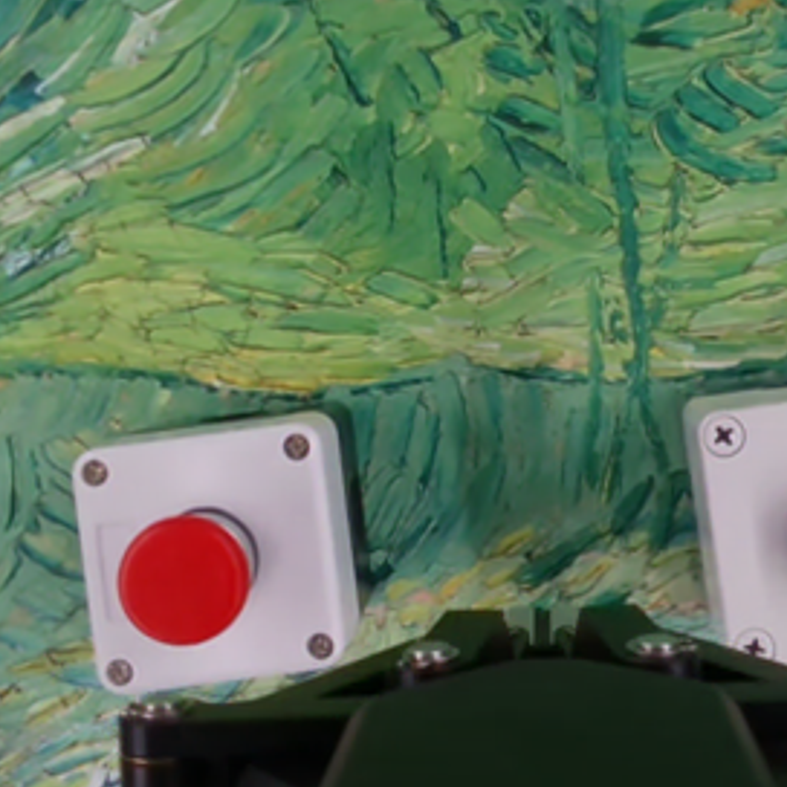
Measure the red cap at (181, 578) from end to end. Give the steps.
Actual size: about 3.4 cm
Endpoints: (120, 578), (250, 578)
Size in the image = 250 - 120 = 130 px
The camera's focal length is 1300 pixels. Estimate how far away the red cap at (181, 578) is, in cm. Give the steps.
Distance from the camera = focal length * actual size / size in the image = 1300 * 3.4 / 130 = 34.0 cm
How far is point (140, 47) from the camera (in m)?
0.441
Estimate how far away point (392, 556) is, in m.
0.444
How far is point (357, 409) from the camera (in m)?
0.444
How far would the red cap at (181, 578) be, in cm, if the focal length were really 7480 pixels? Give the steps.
Distance from the camera = focal length * actual size / size in the image = 7480 * 3.4 / 130 = 195.6 cm
